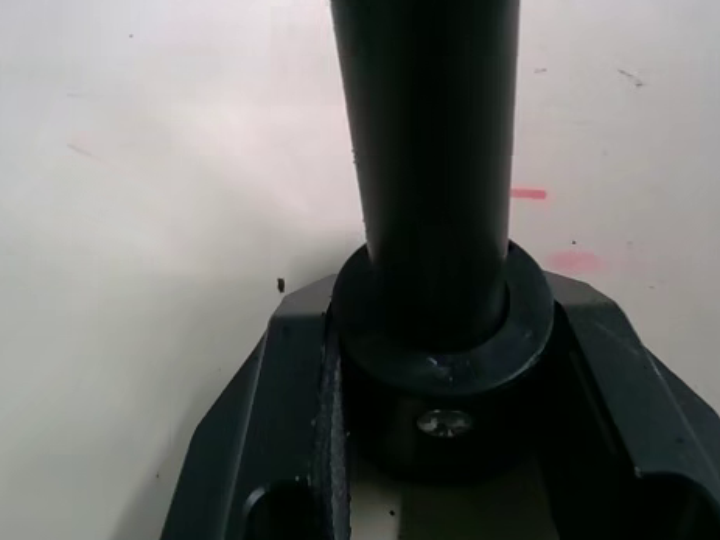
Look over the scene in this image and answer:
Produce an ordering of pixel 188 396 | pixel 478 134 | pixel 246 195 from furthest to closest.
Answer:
pixel 246 195, pixel 188 396, pixel 478 134

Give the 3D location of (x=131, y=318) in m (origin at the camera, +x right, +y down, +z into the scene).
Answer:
(-0.042, 0.009, 0.114)

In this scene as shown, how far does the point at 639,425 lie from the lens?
0.061 metres

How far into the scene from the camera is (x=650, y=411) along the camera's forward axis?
6.2 cm

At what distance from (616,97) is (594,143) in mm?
19

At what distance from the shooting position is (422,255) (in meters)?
0.064

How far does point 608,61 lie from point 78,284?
134mm

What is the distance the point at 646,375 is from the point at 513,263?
2.1cm

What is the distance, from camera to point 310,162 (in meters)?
0.134

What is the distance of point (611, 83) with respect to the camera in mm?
144

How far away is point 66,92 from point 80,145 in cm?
2.7

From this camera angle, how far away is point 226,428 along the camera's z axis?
0.065 metres

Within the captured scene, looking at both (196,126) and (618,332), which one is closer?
(618,332)

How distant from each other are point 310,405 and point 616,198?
85 millimetres

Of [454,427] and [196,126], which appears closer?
[454,427]

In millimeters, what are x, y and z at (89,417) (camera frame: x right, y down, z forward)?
(-44, 24, 102)

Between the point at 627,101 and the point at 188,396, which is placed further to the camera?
the point at 627,101

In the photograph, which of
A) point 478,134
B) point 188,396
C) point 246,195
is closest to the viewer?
point 478,134

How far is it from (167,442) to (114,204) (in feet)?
0.196

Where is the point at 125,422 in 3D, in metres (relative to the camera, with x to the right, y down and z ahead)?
(-0.038, 0.024, 0.101)

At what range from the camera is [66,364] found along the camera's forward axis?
0.110 meters

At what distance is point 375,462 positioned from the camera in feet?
0.290

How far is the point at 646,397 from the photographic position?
0.207 ft
